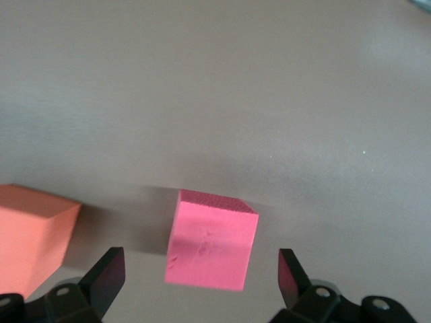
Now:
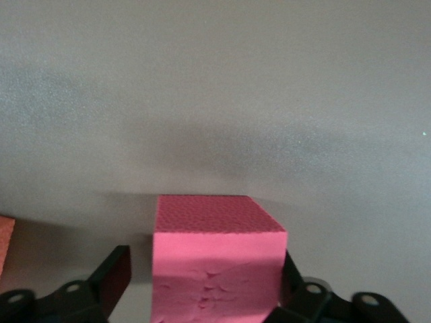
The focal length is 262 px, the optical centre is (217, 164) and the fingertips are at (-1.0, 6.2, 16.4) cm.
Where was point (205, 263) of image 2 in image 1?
[207, 225]
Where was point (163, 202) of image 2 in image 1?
[184, 192]
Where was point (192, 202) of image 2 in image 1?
[203, 195]
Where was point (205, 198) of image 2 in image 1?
[212, 195]
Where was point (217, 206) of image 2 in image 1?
[219, 199]
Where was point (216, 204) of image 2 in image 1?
[218, 198]
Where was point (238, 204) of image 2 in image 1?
[232, 201]
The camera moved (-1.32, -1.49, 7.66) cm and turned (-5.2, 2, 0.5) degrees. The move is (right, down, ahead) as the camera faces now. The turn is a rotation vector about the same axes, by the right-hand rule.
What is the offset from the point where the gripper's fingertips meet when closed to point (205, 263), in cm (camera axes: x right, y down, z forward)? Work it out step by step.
Same point in image 1: (207, 225)
Lens distortion: small
Without the rotation = (207, 225) rotated by (5.2, -2, -0.5) degrees = (198, 201)
Parallax in y = 201 − 263 = -62 px
Pixels from centre = 201 − 164 = 37 px
Depth = (focal length × move down − pixels from centre × move ahead) ÷ parallax = (262 × (-1.49) − 37 × 7.66) ÷ (-62) = (-390.38 − 283.42) ÷ (-62) = -673.8 ÷ (-62) = 10.9 cm
Right of the camera = (x − centre x) × depth ÷ focal length = (205 − 217) × 10.9 ÷ 262 = -0.5 cm
Down from the camera = (y − centre y) × depth ÷ focal length = (263 − 164) × 10.9 ÷ 262 = 4.1 cm
Offset = (right, down, depth) − fingertips = (-0.5, 4.1, 10.9) − (-1.0, 6.2, 16.4) = (0.5, -2.1, -5.5) cm
Between the fingers? no
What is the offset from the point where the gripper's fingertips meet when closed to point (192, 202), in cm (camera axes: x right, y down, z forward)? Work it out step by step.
Same point in image 1: (203, 195)
Lens distortion: small
Without the rotation = (203, 195) rotated by (5.2, -2, -0.5) degrees = (194, 171)
Parallax in y = 171 − 202 = -31 px
Pixels from centre = 171 − 164 = 7 px
Depth = (focal length × move down − pixels from centre × move ahead) ÷ parallax = (262 × (-1.49) − 7 × 7.66) ÷ (-31) = (-390.38 − 53.62) ÷ (-31) = -444 ÷ (-31) = 14.3 cm
Right of the camera = (x − centre x) × depth ÷ focal length = (192 − 217) × 14.3 ÷ 262 = -1.4 cm
Down from the camera = (y − centre y) × depth ÷ focal length = (202 − 164) × 14.3 ÷ 262 = 2.1 cm
Offset = (right, down, depth) − fingertips = (-1.4, 2.1, 14.3) − (-1.0, 6.2, 16.4) = (-0.4, -4.1, -2.1) cm
Between the fingers? no
